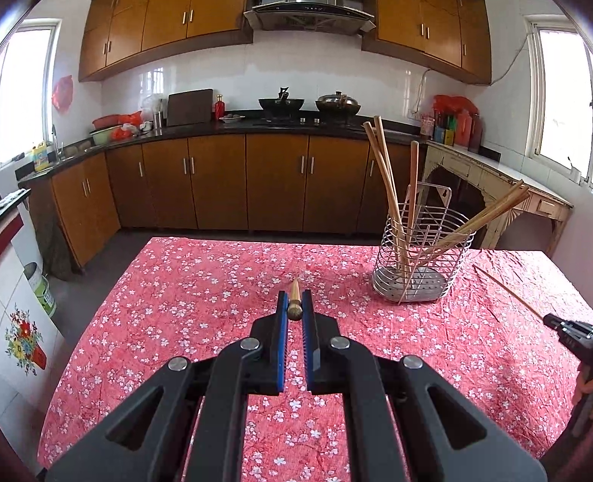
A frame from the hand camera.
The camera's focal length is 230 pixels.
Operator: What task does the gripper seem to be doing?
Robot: Putting sticks into a wire basket
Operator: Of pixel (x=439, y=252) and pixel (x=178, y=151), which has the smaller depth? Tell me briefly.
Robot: The closer one is pixel (x=439, y=252).
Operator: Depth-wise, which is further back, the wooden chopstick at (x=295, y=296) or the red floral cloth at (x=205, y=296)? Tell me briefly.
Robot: My answer is the red floral cloth.
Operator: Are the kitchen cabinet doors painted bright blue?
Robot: No, they are brown
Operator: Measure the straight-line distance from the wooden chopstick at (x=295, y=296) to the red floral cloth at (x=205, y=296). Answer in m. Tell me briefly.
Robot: Approximately 0.25 m.
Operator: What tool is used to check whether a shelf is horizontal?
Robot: A spirit level
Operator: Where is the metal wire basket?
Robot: The wire basket is on the table covered with a red floral cloth.
